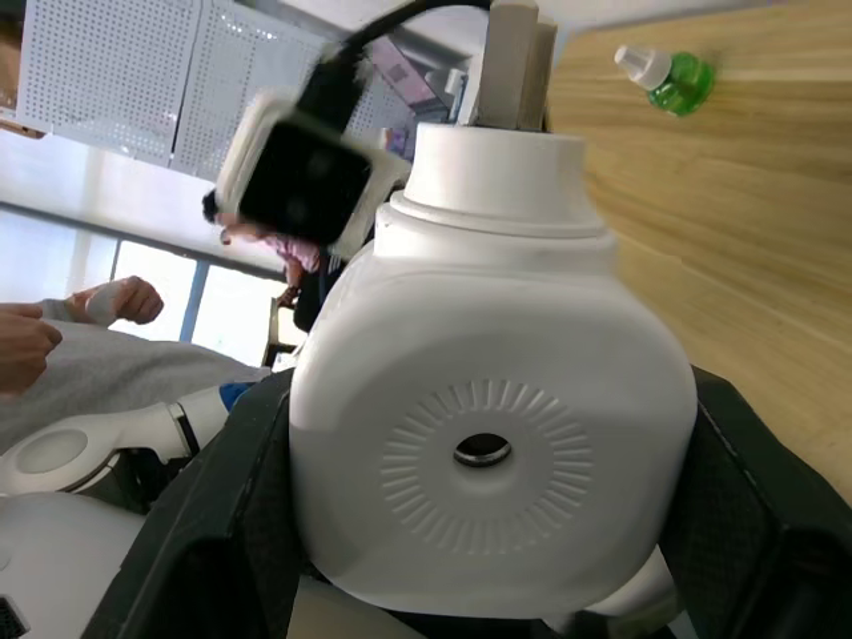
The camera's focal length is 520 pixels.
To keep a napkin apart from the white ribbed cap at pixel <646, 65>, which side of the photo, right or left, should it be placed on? left
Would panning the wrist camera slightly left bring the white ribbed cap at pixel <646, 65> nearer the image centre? no
